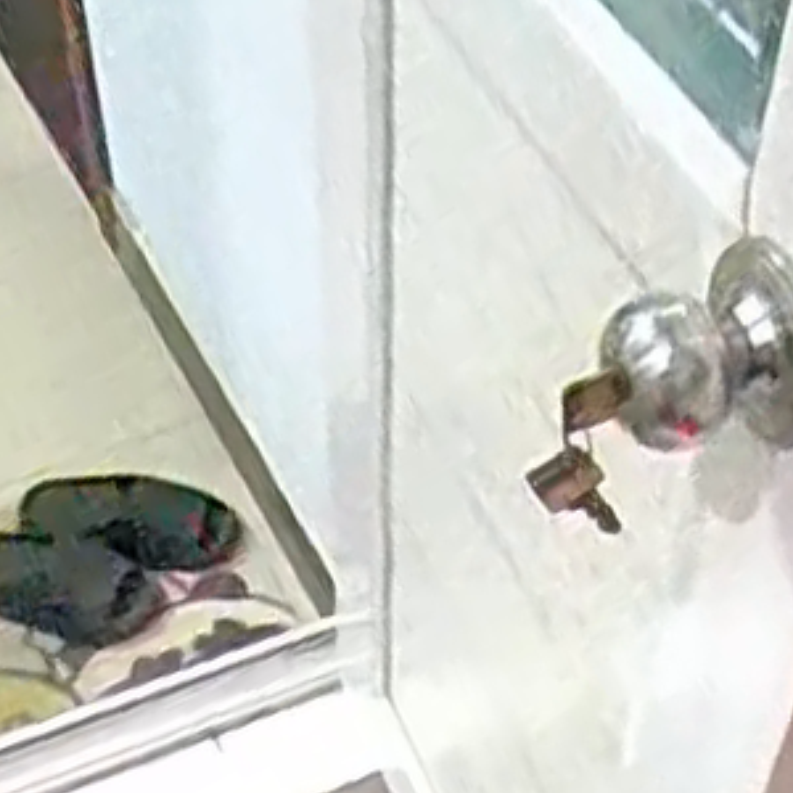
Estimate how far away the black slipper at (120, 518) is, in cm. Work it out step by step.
Edge pixels: (30, 489), (239, 551)
Physical span across the line of sight ~ 25.2 cm
Apparent span = sqrt((239 - 30)**2 + (551 - 489)**2) = 218 px
Focal length ~ 1580 px
Distance from the camera = focal length * physical span / apparent span = 1580 * 25.2 / 218 = 182.6 cm
